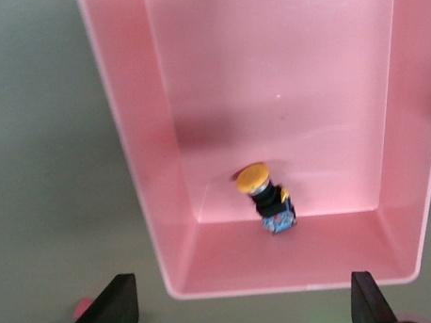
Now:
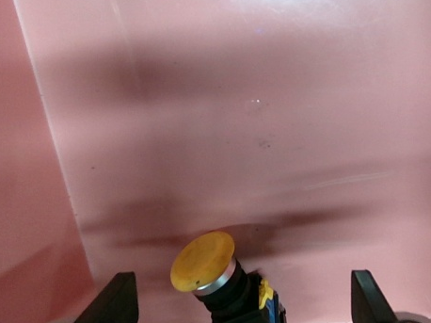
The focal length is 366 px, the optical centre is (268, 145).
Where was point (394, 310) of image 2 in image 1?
[354, 204]
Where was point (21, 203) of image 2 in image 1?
[164, 151]
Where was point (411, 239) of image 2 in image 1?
[361, 165]
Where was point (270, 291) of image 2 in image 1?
[286, 194]
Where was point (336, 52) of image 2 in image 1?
[319, 71]
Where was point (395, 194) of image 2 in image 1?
[351, 141]
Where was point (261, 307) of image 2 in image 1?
[282, 202]
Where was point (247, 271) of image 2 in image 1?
[274, 185]
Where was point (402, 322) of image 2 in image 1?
on the gripper
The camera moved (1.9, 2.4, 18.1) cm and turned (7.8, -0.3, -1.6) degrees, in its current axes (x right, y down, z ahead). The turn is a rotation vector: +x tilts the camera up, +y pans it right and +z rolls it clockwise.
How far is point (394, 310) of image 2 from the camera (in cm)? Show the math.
Match in image 1: (354, 204)
Lens distortion: small
Corrected for the turn = (354, 204) rotated by (-7.8, 0.3, 1.6) degrees = (356, 259)
Disparity in y = 259 - 310 = -51 px
Pixels from centre = 259 - 145 = 114 px
Depth = (focal length * move down - pixels from centre * move ahead) / disparity = (366 * 2.4 - 114 * 18.1) / (-51) = (878.4 - 2063.4) / (-51) = -1185 / (-51) = 23.2 cm
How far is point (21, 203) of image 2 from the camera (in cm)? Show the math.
Match in image 1: (164, 151)
Lens distortion: small
Corrected for the turn = (164, 151) rotated by (-7.8, 0.3, 1.6) degrees = (164, 198)
Disparity in x = 164 - 21 = 143 px
Pixels from centre = 164 - 268 = -104 px
Depth = (focal length * move right - pixels from centre * move ahead) / disparity = (366 * 1.9 - (-104) * 18.1) / 143 = (695.4 - (-1882.4)) / 143 = 2577.8 / 143 = 18.0 cm
